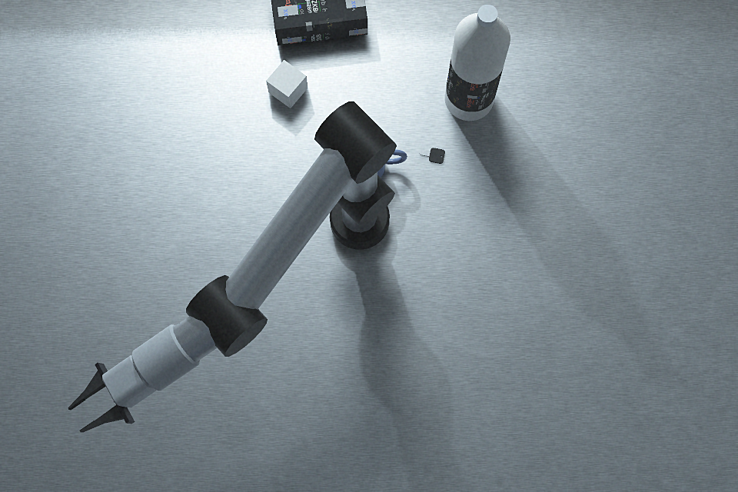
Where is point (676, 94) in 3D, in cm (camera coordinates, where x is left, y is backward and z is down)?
(-54.8, -190.0, -27.1)

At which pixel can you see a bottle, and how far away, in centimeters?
[477,64], 166.9 centimeters

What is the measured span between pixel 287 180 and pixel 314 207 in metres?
0.416

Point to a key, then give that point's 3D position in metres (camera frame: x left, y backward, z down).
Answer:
(434,155), at (-0.115, -1.865, -0.158)

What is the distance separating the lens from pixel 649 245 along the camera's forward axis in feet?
5.980

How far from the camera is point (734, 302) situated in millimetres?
1795

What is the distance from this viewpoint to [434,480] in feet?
5.626

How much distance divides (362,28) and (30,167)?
635 millimetres

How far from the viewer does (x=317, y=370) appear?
5.788 feet

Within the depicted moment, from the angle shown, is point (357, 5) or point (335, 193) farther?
point (357, 5)

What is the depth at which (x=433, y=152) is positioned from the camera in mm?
1866

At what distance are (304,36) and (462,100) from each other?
31.7cm

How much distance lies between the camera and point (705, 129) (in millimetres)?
1882

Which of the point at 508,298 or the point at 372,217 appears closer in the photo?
the point at 372,217

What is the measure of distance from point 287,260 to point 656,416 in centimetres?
69.6

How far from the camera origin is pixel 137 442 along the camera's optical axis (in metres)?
1.732

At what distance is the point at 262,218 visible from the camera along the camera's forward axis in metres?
1.837

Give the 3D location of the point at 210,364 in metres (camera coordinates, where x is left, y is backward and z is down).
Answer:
(0.264, -1.767, 0.196)

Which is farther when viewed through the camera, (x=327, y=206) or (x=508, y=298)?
(x=508, y=298)
